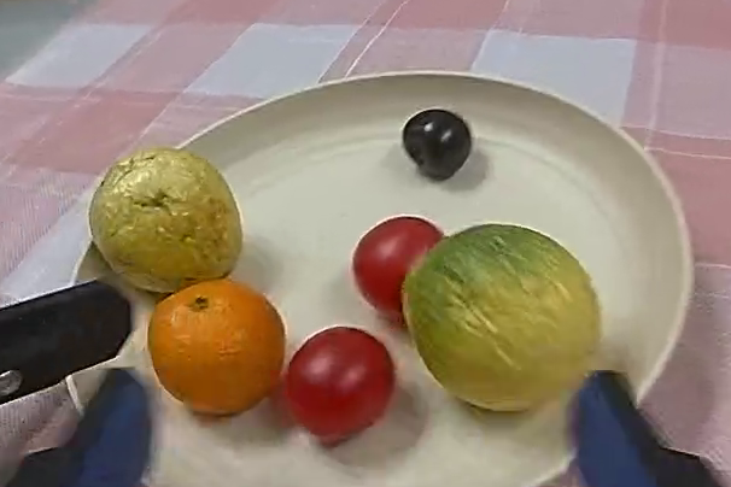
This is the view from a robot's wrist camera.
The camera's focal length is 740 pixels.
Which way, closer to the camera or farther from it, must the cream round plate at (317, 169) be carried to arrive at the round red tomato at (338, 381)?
closer

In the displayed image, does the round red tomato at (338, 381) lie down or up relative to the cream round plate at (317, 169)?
down

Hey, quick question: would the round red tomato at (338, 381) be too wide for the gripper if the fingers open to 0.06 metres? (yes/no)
no

